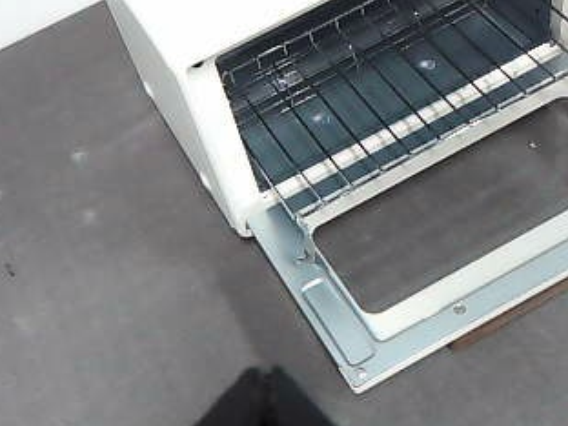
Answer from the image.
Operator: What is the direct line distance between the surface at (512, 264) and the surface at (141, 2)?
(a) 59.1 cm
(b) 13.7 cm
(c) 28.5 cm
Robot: c
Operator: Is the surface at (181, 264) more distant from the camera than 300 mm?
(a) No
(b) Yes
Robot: b
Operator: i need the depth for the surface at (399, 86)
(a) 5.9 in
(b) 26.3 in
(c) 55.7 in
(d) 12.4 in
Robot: b
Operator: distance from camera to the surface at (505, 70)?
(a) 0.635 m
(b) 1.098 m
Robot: a
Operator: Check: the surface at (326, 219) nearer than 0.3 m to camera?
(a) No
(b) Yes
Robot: a
